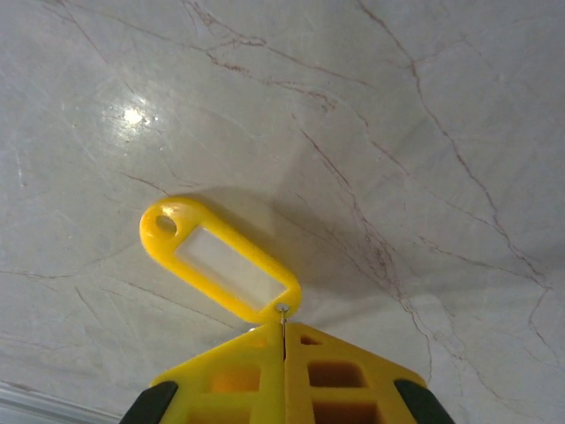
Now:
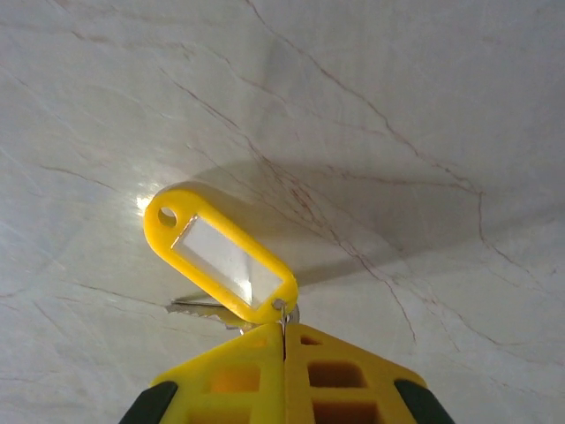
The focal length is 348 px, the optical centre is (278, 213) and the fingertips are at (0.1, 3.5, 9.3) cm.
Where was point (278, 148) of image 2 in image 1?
[380, 213]
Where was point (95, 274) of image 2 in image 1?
[148, 277]
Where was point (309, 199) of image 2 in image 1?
[389, 260]
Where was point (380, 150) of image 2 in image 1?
[477, 235]
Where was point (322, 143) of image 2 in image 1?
[425, 217]
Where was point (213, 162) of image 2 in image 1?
[310, 211]
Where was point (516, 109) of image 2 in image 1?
out of view
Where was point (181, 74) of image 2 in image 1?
[311, 124]
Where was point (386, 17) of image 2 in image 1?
[546, 123]
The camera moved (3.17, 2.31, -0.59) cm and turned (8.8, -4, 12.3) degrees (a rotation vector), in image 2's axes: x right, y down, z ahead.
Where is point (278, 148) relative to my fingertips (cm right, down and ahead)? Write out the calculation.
Match in image 1: (380, 213)
Lens distortion: small
Corrected for the turn = (380, 213) rotated by (-8.8, 4, -12.3) degrees = (411, 242)
Parallax in x = 411 - 278 = 133 px
Pixels from centre = 411 - 278 = 133 px
Depth = (focal length · move right - pixels from centre · move ahead) / parallax = (348 · 3.17 - 133 · (-0.59)) / 133 = (1103.16 - (-78.47)) / 133 = 1181.63 / 133 = 8.9 cm
Right of the camera = (x - centre x) · depth / focal length = (278 - 278) · 8.9 / 348 = 0.0 cm
Down from the camera = (y - centre y) · depth / focal length = (148 - 213) · 8.9 / 348 = -1.7 cm
From the fingertips = (right, down, depth) - fingertips = (0.0, -1.7, 8.9) - (0.1, 3.5, 9.3) = (-0.1, -5.2, -0.4) cm
Between the fingers? no
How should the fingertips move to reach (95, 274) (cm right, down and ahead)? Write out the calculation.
Match in image 1: (148, 277)
Lens distortion: small
Corrected for the turn = (148, 277) rotated by (-8.8, 4, -12.3) degrees = (192, 357)
Parallax in x = 192 - 95 = 97 px
Pixels from centre = 192 - 278 = -86 px
Depth = (focal length · move right - pixels from centre · move ahead) / parallax = (348 · 3.17 - (-86) · (-0.59)) / 97 = (1103.16 - 50.74) / 97 = 1052.42 / 97 = 10.8 cm
Right of the camera = (x - centre x) · depth / focal length = (95 - 278) · 10.8 / 348 = -5.7 cm
Down from the camera = (y - centre y) · depth / focal length = (274 - 213) · 10.8 / 348 = 1.9 cm
From the fingertips = (right, down, depth) - fingertips = (-5.7, 1.9, 10.8) - (0.1, 3.5, 9.3) = (-5.8, -1.6, 1.5) cm
Between the fingers? no
